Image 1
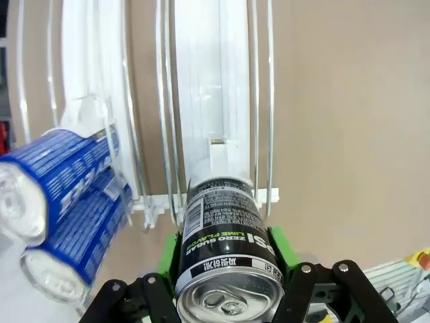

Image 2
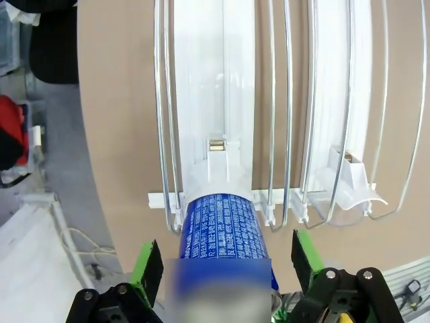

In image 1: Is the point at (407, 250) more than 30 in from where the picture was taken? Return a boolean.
False
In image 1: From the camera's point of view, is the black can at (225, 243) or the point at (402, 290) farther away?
point at (402, 290)
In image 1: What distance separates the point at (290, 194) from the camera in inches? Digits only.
10.4
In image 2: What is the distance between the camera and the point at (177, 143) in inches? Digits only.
8.5
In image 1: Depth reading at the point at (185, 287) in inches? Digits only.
3.8
